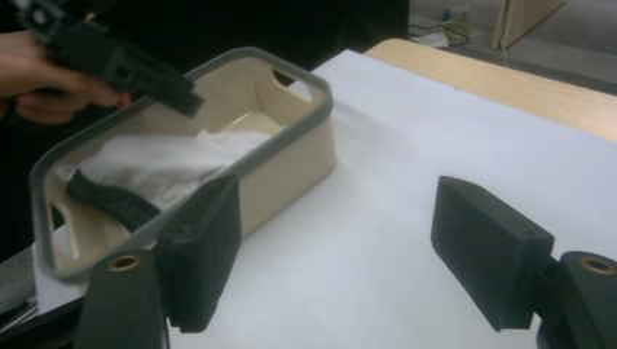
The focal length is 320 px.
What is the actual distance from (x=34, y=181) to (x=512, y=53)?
1849mm

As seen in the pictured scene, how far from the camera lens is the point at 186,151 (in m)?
0.32

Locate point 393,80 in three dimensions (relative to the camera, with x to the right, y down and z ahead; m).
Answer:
(0.116, -0.127, 0.427)

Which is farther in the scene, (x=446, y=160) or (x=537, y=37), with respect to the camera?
(x=537, y=37)

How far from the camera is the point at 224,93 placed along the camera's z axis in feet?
1.35

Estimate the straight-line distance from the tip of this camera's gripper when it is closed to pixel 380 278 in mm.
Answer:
166

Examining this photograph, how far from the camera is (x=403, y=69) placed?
47.9 centimetres

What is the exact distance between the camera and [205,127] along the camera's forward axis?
0.42 meters

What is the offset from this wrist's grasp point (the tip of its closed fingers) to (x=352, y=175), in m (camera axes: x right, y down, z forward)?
(0.038, -0.006, 0.218)

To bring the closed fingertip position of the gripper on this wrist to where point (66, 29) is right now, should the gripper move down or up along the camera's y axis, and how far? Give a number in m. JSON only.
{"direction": "up", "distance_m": 0.109}

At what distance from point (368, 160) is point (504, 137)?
0.14 metres

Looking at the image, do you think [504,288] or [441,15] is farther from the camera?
[441,15]

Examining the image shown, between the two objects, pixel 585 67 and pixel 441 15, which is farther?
pixel 441 15

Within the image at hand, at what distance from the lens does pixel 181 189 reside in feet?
1.07

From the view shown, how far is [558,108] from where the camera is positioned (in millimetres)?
357

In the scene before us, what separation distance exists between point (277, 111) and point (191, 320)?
0.36 meters

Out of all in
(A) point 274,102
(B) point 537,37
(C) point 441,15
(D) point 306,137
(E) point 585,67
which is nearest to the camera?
(D) point 306,137

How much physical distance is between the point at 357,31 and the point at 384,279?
4.740ft

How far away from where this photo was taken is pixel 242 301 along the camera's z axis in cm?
26.4

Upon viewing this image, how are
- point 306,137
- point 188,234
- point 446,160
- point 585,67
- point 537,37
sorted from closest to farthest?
point 188,234 → point 306,137 → point 446,160 → point 585,67 → point 537,37

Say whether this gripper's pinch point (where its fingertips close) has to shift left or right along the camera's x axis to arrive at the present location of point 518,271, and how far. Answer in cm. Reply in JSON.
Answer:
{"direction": "right", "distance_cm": 3.6}

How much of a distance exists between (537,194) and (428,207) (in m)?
0.09

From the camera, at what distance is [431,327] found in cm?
22.0

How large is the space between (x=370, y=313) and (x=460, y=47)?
1.78m

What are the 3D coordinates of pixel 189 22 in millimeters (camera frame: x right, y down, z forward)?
(-418, -537, 1112)

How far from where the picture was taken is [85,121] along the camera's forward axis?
1066mm

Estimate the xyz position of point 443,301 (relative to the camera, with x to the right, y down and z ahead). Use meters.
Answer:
(0.098, 0.093, 0.229)
